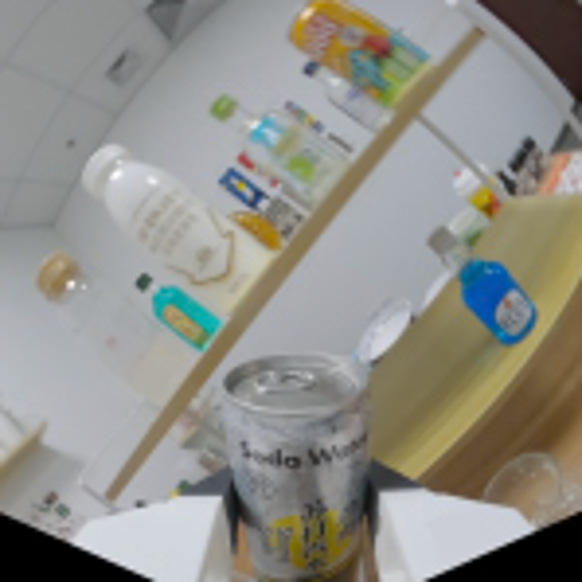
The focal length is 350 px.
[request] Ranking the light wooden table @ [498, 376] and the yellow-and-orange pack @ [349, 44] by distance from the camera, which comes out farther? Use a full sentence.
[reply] Of the light wooden table @ [498, 376] and the yellow-and-orange pack @ [349, 44], the one with the larger depth is the light wooden table.
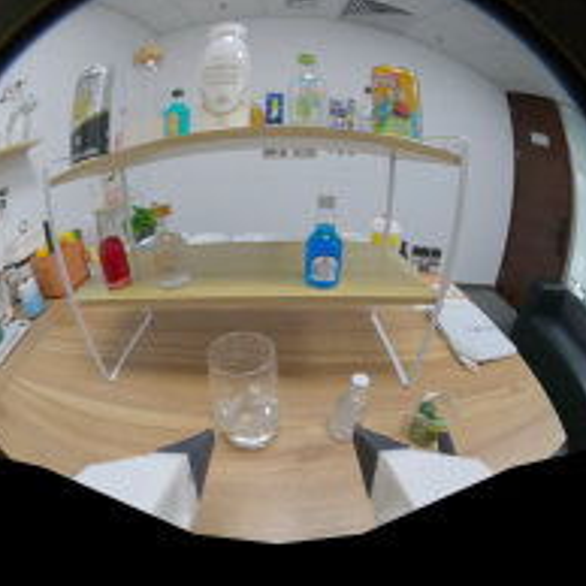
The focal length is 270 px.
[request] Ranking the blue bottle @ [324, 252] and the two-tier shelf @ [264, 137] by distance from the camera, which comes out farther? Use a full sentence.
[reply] Of the blue bottle @ [324, 252] and the two-tier shelf @ [264, 137], the one with the larger depth is the blue bottle.
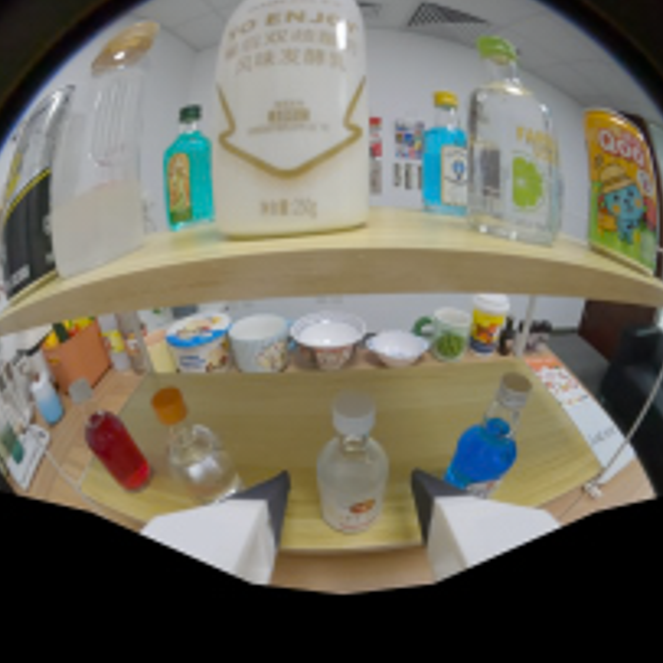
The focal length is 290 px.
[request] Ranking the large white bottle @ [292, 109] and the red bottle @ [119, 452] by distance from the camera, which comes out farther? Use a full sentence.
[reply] Of the large white bottle @ [292, 109] and the red bottle @ [119, 452], the one with the larger depth is the red bottle.
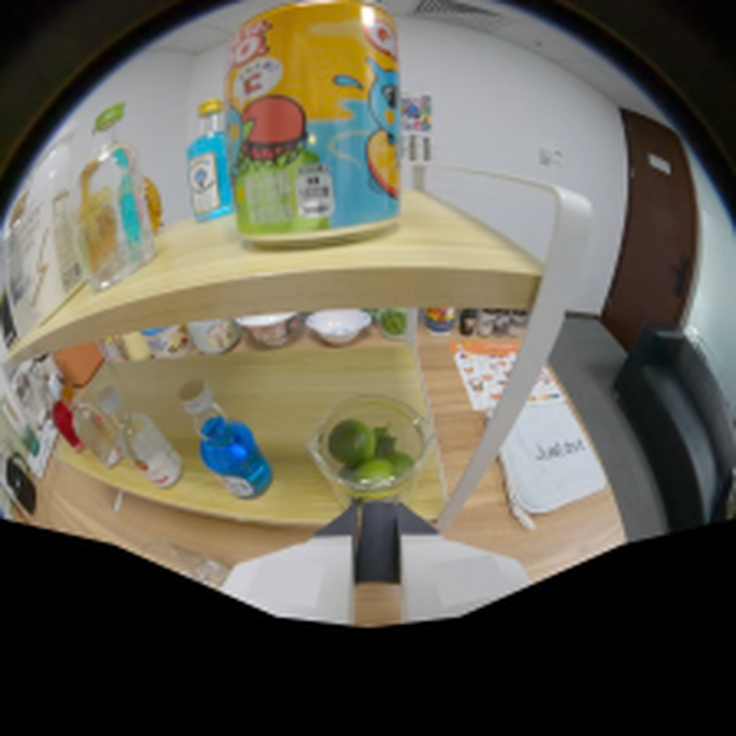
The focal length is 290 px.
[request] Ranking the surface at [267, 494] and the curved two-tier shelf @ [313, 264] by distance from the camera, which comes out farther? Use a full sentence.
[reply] Of the surface at [267, 494] and the curved two-tier shelf @ [313, 264], the one with the larger depth is the surface at [267, 494].
